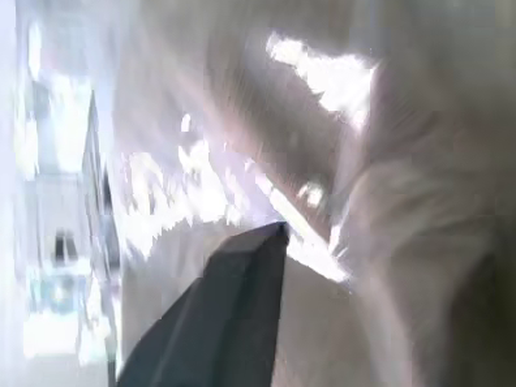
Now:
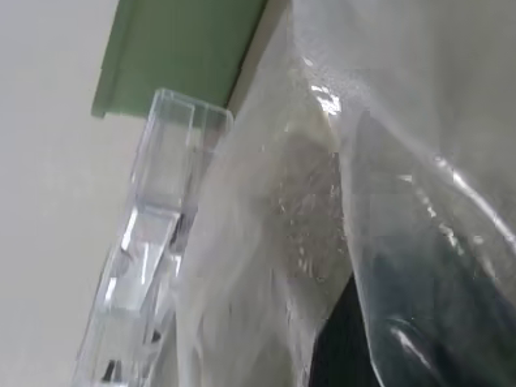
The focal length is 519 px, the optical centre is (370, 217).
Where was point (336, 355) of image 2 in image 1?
on the gripper
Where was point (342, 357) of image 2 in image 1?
on the gripper
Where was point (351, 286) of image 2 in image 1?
on the gripper
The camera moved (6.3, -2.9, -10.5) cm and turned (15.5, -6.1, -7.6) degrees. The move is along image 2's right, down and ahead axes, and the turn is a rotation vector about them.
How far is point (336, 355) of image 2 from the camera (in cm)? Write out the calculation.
Match in image 1: it moves with the camera, so can't triangulate
Estimated depth ≈ 6.3 cm
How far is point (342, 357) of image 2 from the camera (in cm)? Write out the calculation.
Match in image 1: it moves with the camera, so can't triangulate
Estimated depth ≈ 6.2 cm
